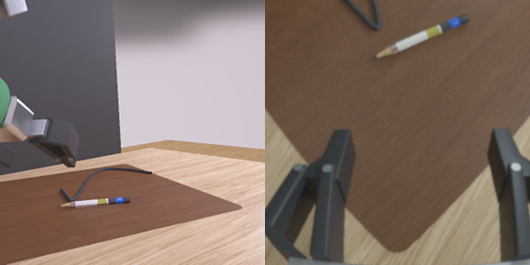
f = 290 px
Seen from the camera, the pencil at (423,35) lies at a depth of 27.3 centimeters.
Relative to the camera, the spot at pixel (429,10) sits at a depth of 29.1 centimeters.
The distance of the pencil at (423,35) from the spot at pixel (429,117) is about 8.3 centimeters.
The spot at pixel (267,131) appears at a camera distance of 27.0 centimeters.
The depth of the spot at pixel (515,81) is 26.6 centimeters.
